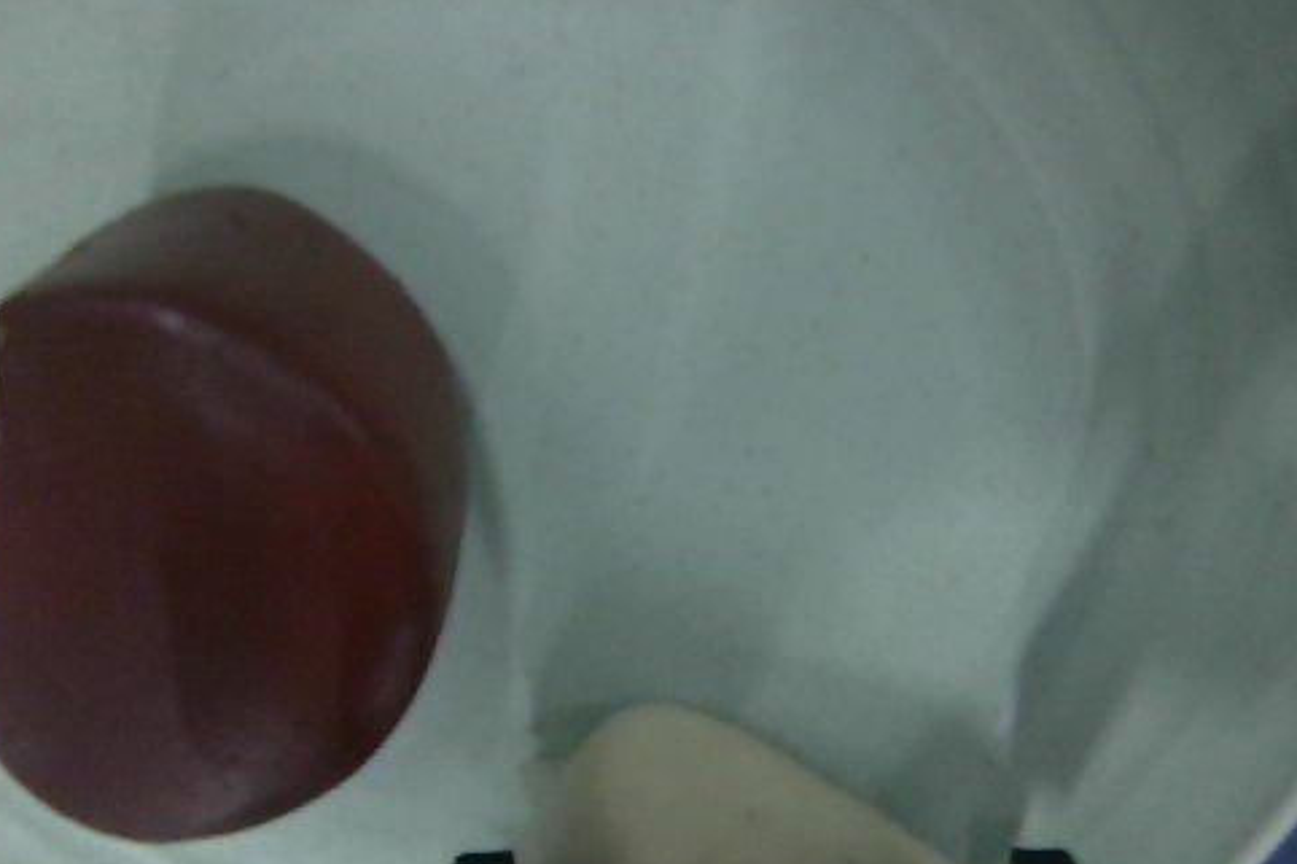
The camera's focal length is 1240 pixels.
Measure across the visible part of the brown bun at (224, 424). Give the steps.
Physical size ≈ 6.5 cm
Edges: (205, 838), (236, 190)
Apparent size = √((236 − 205)² + (838 − 190)²) = 649 px
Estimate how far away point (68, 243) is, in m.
0.13
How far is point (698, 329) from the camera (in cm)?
14.1
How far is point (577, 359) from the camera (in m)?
0.14
